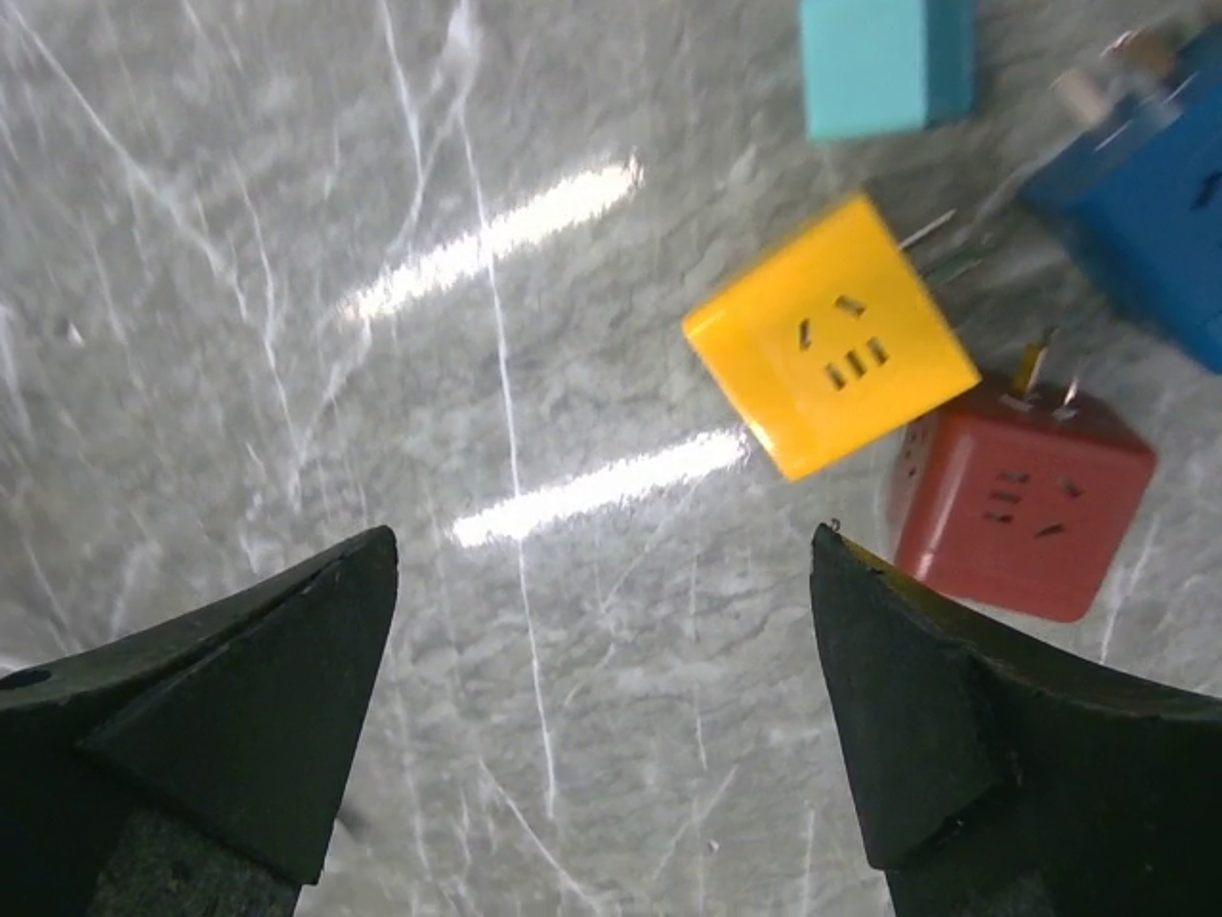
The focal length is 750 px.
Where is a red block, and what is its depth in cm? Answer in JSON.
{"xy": [1016, 495], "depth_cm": 20.6}
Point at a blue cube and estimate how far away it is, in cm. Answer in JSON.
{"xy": [888, 65], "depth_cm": 20.1}
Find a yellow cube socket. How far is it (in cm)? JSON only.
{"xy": [829, 344], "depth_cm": 20.1}
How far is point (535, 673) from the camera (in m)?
0.348
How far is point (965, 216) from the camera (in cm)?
23.4
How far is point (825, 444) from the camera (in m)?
0.212
